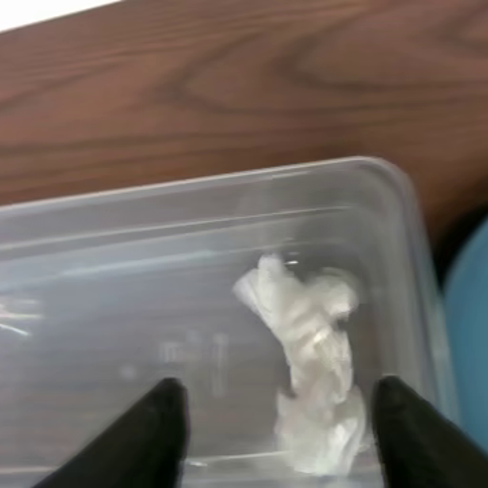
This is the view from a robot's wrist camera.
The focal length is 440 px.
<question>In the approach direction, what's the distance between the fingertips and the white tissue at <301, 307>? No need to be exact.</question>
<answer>About 12 cm.</answer>
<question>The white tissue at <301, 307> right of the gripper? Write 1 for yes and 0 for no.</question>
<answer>1</answer>
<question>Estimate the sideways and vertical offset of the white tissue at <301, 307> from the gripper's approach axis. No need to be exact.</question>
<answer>Right: 1 cm, down: 6 cm.</answer>
